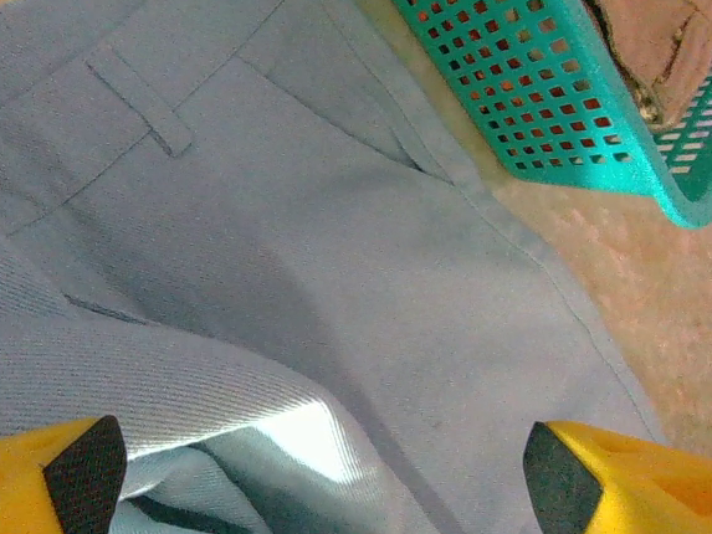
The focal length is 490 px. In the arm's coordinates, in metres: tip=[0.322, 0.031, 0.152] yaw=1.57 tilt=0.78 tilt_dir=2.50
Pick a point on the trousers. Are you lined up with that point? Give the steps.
Trousers: pixel (295, 275)
Going straight down, the gripper lands at: (219, 371)
Error right in the image ≈ 0.060 m
Error up in the image ≈ 0.035 m
Image right, in the arm's axes = (cos(yaw), sin(yaw)) = (cos(1.57), sin(1.57)) = (0.001, 1.000)
Image up, in the arm's axes = (-sin(yaw), cos(yaw)) = (-1.000, 0.001)
Move = error right · image right + error up · image up = 0.060 · (0.001, 1.000) + 0.035 · (-1.000, 0.001) = (-0.035, 0.060) m
Target = tip + move = (0.322, 0.031) + (-0.035, 0.060) = (0.287, 0.091) m
Distance to move = √((-0.035)² + 0.060²) = 0.069 m
Lined up (within 0.02 m)? 0.069 ≥ 0.02, so no
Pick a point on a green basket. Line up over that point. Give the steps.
Green basket: pixel (506, 63)
Going straight down, the gripper lands at: (219, 371)
Error right in the image ≈ 0.146 m
Error up in the image ≈ 0.141 m
Image right, in the arm's axes = (cos(yaw), sin(yaw)) = (cos(1.57), sin(1.57)) = (0.001, 1.000)
Image up, in the arm's axes = (-sin(yaw), cos(yaw)) = (-1.000, 0.001)
Move = error right · image right + error up · image up = 0.146 · (0.001, 1.000) + 0.141 · (-1.000, 0.001) = (-0.141, 0.146) m
Target = tip + move = (0.322, 0.031) + (-0.141, 0.146) = (0.181, 0.177) m
Distance to move = √((-0.141)² + 0.146²) = 0.203 m
Lined up before the move (within 0.02 m)? 0.203 ≥ 0.02, so no
